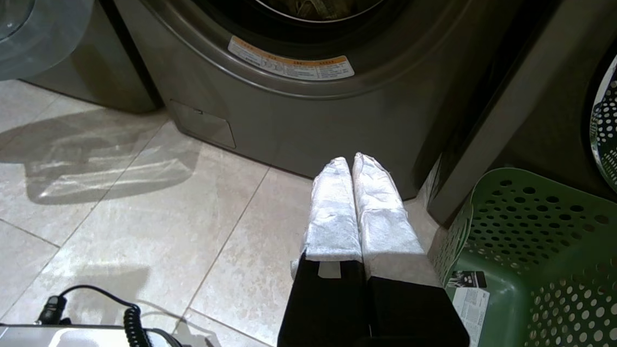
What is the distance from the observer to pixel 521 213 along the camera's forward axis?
62.7 cm

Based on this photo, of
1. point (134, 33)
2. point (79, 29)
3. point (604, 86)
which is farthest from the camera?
point (134, 33)

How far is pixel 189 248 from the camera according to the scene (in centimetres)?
82.5

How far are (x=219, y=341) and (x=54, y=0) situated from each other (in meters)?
0.678

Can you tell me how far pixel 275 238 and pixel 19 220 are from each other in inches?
24.69

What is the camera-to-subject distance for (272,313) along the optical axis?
744mm

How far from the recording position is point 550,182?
550 millimetres

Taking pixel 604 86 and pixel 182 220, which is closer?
pixel 604 86

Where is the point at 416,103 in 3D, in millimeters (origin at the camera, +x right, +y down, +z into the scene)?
(183, -119, 588)

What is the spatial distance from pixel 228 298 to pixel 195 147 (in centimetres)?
43.0

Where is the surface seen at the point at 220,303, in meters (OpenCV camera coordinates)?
(-0.191, 0.283, 0.759)

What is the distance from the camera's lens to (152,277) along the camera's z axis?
2.593 ft

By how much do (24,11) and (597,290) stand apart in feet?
3.437

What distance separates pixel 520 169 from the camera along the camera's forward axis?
57.7cm

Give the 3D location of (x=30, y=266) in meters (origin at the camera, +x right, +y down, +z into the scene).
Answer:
(-0.634, 0.213, 0.806)

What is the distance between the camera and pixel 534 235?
65.4 centimetres

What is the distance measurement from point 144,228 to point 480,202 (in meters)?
0.754

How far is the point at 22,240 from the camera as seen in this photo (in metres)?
0.839

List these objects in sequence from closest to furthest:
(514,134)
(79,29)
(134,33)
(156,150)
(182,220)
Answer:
(514,134)
(79,29)
(134,33)
(182,220)
(156,150)

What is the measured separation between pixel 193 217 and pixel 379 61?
577mm

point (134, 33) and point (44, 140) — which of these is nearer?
point (134, 33)

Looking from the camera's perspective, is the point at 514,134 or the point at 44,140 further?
the point at 44,140

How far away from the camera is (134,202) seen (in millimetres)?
889
